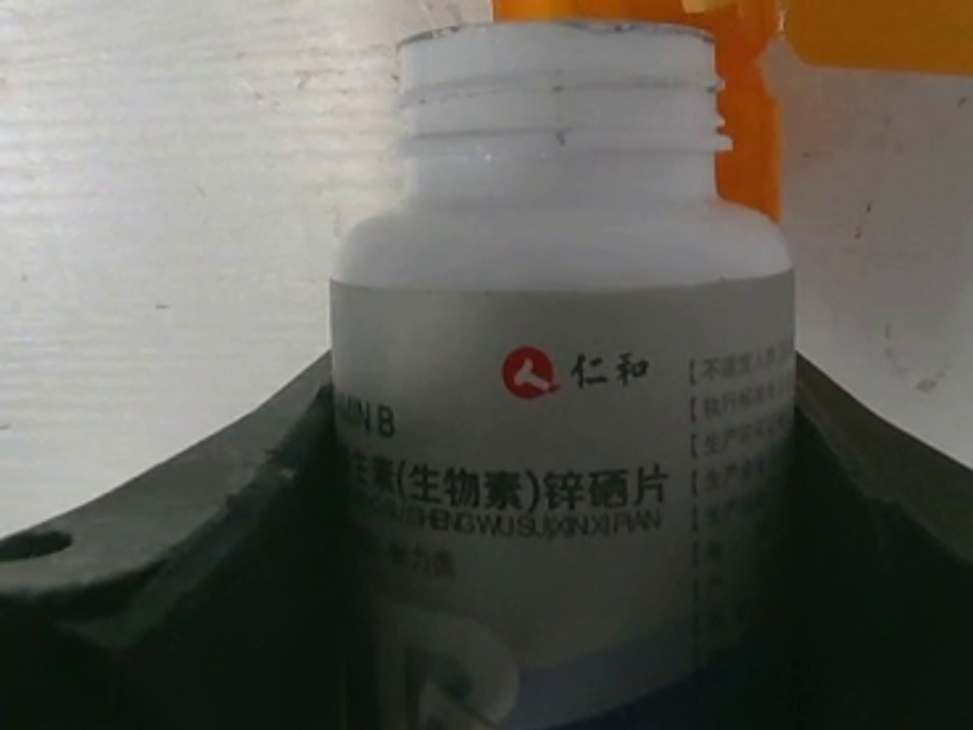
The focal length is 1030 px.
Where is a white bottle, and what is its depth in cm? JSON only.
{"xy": [562, 330], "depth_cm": 9.1}
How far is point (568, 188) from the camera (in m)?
0.10
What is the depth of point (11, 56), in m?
0.18
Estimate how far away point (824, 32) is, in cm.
13.7
